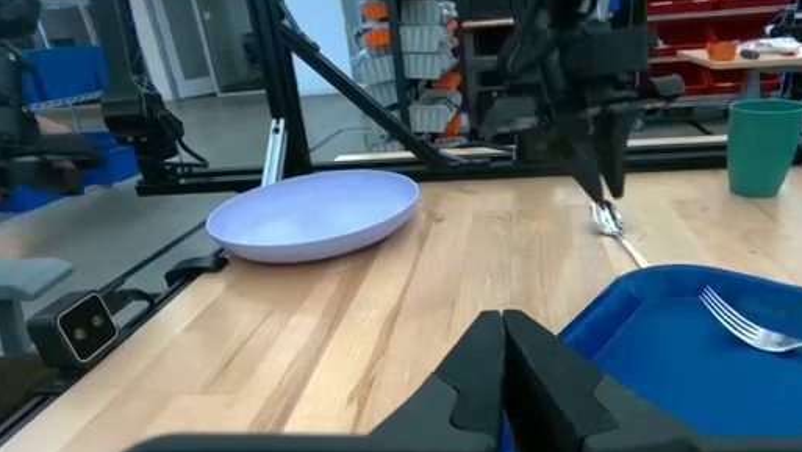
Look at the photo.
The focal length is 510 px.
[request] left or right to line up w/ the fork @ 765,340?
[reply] right
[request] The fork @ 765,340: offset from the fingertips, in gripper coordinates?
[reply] 20.0 cm right, 12.1 cm down, 19.4 cm forward
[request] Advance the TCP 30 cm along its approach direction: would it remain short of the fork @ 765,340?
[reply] no
